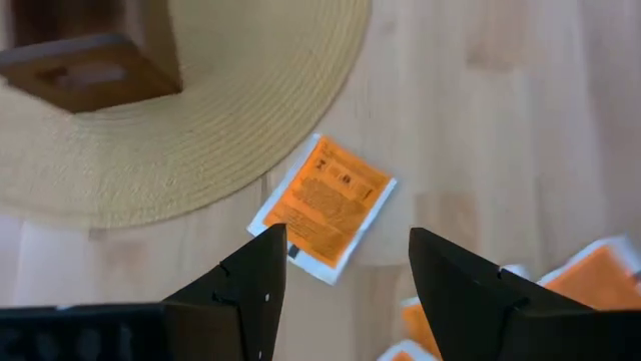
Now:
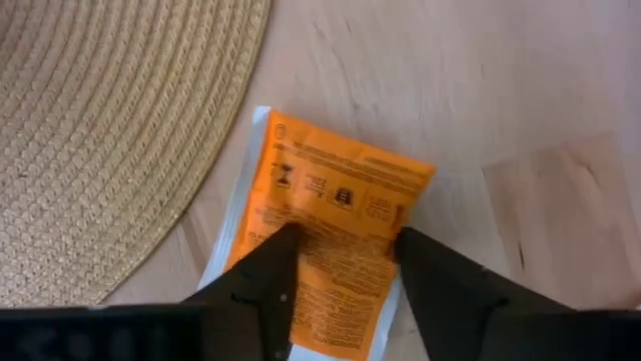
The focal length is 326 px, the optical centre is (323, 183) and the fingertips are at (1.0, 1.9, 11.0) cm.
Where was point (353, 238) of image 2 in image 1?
[345, 199]
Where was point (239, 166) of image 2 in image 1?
[299, 158]
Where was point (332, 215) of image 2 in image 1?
[337, 186]
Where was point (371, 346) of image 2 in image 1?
[338, 261]
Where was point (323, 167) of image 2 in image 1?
[339, 165]
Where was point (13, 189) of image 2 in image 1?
[184, 137]
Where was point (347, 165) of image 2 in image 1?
[351, 167]
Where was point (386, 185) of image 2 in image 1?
[366, 179]
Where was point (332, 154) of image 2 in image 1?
[345, 161]
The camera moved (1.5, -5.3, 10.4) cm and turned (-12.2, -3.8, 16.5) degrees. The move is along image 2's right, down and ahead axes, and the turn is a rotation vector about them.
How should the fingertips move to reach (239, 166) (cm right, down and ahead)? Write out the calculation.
Same point in image 1: (299, 158)
Lens distortion: small
Without the rotation = (299, 158) rotated by (12.2, 3.8, -16.5) degrees = (303, 92)
Disparity in y = 92 − 166 = -74 px
Pixels from centre = 92 − 183 = -91 px
Depth = (focal length × move down − pixels from centre × move ahead) / disparity = (326 × (-5.3) − (-91) × 10.4) / (-74) = (-1727.8 − (-946.4)) / (-74) = -781.4 / (-74) = 10.6 cm
Right of the camera = (x − centre x) × depth / focal length = (239 − 323) × 10.6 / 326 = -2.7 cm
Down from the camera = (y − centre y) × depth / focal length = (166 − 183) × 10.6 / 326 = -0.6 cm
From the fingertips = (right, down, depth) − fingertips = (-2.7, -0.6, 10.6) − (1.0, 1.9, 11.0) = (-3.7, -2.5, -0.4) cm
Would the fingertips close on that exact spot? no
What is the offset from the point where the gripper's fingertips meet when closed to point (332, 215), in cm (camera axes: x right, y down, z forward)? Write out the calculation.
Same point in image 1: (337, 186)
Lens distortion: small
Without the rotation = (337, 186) rotated by (12.2, 3.8, -16.5) degrees = (349, 109)
Disparity in y = 109 − 215 = -106 px
Pixels from centre = 109 − 183 = -74 px
Depth = (focal length × move down − pixels from centre × move ahead) / disparity = (326 × (-5.3) − (-74) × 10.4) / (-106) = (-1727.8 − (-769.6)) / (-106) = -958.2 / (-106) = 9.0 cm
Right of the camera = (x − centre x) × depth / focal length = (332 − 323) × 9.0 / 326 = 0.2 cm
Down from the camera = (y − centre y) × depth / focal length = (215 − 183) × 9.0 / 326 = 0.9 cm
From the fingertips = (right, down, depth) − fingertips = (0.2, 0.9, 9.0) − (1.0, 1.9, 11.0) = (-0.8, -1.0, -2.0) cm
Would the fingertips close on that exact spot? maybe
